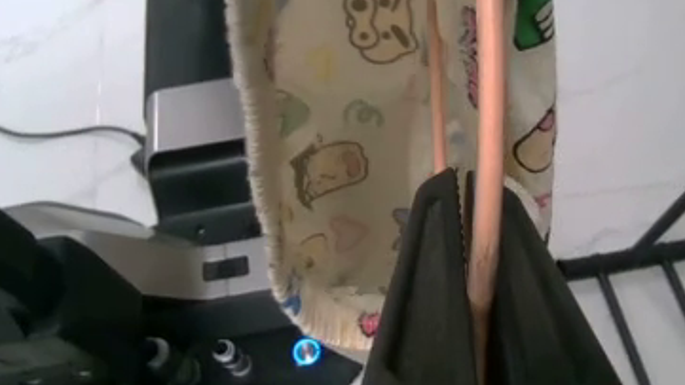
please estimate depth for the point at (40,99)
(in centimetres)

121.9

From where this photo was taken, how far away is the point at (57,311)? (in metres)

0.263

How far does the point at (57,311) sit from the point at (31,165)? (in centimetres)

98.4

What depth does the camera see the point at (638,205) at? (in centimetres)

121.8

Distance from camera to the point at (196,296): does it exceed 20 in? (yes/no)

no

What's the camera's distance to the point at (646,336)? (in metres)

1.076

